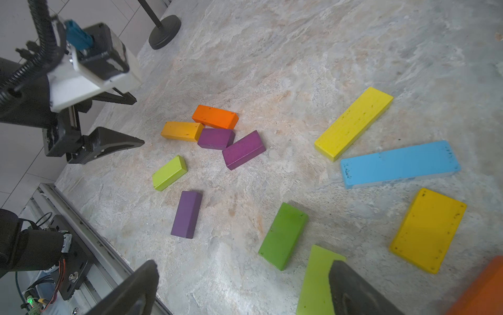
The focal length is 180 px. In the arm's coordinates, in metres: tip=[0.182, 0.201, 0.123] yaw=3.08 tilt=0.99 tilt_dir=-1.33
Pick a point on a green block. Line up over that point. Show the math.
Green block: pixel (278, 244)
Going straight down, the gripper lands at: (287, 265)
Error right in the image ≈ -0.007 m
Error up in the image ≈ 0.019 m
Image right, in the arm's axes = (cos(yaw), sin(yaw)) = (cos(3.08), sin(3.08)) = (-0.998, 0.062)
Image up, in the arm's axes = (-sin(yaw), cos(yaw)) = (-0.062, -0.998)
Move = error right * image right + error up * image up = -0.007 * (-0.998, 0.062) + 0.019 * (-0.062, -0.998) = (0.006, -0.019) m
Target = tip + move = (0.182, 0.201) + (0.006, -0.019) = (0.188, 0.182) m
Length of the move = sqrt(0.006^2 + (-0.019)^2) = 0.01992 m
Lined up to begin with (within 0.02 m)? 0.01992 < 0.02, so yes
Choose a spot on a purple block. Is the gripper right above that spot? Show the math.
Purple block: pixel (240, 152)
Going straight down, the gripper lands at: (287, 265)
Error right in the image ≈ -0.053 m
Error up in the image ≈ 0.133 m
Image right, in the arm's axes = (cos(yaw), sin(yaw)) = (cos(3.08), sin(3.08)) = (-0.998, 0.062)
Image up, in the arm's axes = (-sin(yaw), cos(yaw)) = (-0.062, -0.998)
Move = error right * image right + error up * image up = -0.053 * (-0.998, 0.062) + 0.133 * (-0.062, -0.998) = (0.045, -0.136) m
Target = tip + move = (0.182, 0.201) + (0.045, -0.136) = (0.227, 0.065) m
Length of the move = sqrt(0.045^2 + (-0.136)^2) = 0.143 m
Lined up (within 0.02 m)? 0.143 >= 0.02, so no
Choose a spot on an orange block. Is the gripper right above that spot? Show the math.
Orange block: pixel (213, 117)
Going straight down, the gripper lands at: (287, 265)
Error right in the image ≈ -0.104 m
Error up in the image ≈ 0.210 m
Image right, in the arm's axes = (cos(yaw), sin(yaw)) = (cos(3.08), sin(3.08)) = (-0.998, 0.062)
Image up, in the arm's axes = (-sin(yaw), cos(yaw)) = (-0.062, -0.998)
Move = error right * image right + error up * image up = -0.104 * (-0.998, 0.062) + 0.210 * (-0.062, -0.998) = (0.091, -0.216) m
Target = tip + move = (0.182, 0.201) + (0.091, -0.216) = (0.273, -0.015) m
Length of the move = sqrt(0.091^2 + (-0.216)^2) = 0.234 m
Lined up (within 0.02 m)? 0.234 >= 0.02, so no
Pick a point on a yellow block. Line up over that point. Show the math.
Yellow block: pixel (372, 102)
Going straight down, the gripper lands at: (287, 265)
Error right in the image ≈ 0.116 m
Error up in the image ≈ 0.157 m
Image right, in the arm's axes = (cos(yaw), sin(yaw)) = (cos(3.08), sin(3.08)) = (-0.998, 0.062)
Image up, in the arm's axes = (-sin(yaw), cos(yaw)) = (-0.062, -0.998)
Move = error right * image right + error up * image up = 0.116 * (-0.998, 0.062) + 0.157 * (-0.062, -0.998) = (-0.126, -0.149) m
Target = tip + move = (0.182, 0.201) + (-0.126, -0.149) = (0.056, 0.052) m
Length of the move = sqrt((-0.126)^2 + (-0.149)^2) = 0.195 m
Lined up to begin with (within 0.02 m)? 0.195 >= 0.02, so no
